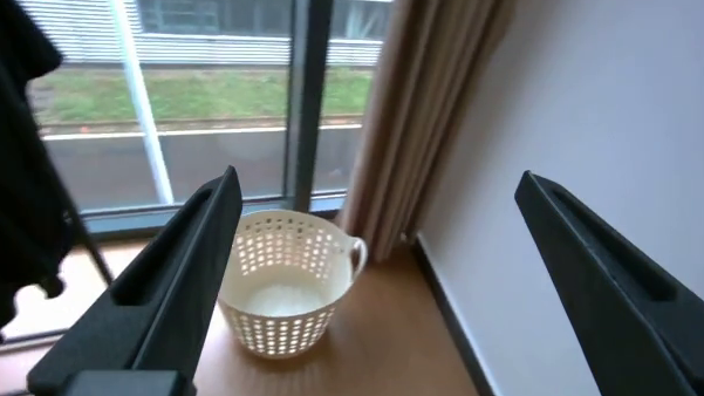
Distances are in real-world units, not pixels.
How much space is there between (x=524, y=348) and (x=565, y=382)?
0.137 m

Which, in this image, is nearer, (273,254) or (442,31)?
(442,31)

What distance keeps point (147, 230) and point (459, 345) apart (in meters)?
1.213

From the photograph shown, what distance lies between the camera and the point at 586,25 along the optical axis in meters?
0.774

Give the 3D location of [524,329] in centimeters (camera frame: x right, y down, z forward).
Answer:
(48.9, 37.4, 106.1)

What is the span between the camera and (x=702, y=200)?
25.28 inches

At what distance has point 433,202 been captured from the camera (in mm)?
1420

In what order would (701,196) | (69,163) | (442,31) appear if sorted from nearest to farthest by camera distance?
(701,196) → (442,31) → (69,163)

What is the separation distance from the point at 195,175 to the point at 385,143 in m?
0.806

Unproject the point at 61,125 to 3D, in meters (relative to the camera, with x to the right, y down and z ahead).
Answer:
(-0.935, -0.232, 1.209)

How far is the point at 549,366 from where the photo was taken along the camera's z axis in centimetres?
99.1

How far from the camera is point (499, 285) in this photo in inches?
44.54

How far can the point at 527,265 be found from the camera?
102.2cm

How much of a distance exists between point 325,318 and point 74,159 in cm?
103.4

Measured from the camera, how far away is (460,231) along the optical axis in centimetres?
127.6

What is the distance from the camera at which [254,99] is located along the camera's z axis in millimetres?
1309

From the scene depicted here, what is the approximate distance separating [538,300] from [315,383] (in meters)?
0.692

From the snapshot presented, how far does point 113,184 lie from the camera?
1.395 metres

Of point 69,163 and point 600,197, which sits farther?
point 69,163

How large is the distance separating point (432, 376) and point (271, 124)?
1.044m

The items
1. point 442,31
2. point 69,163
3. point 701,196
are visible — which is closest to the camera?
point 701,196

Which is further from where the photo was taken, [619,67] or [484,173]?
[484,173]

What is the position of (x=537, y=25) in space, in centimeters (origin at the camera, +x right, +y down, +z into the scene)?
(43.4, -40.4, 88.4)
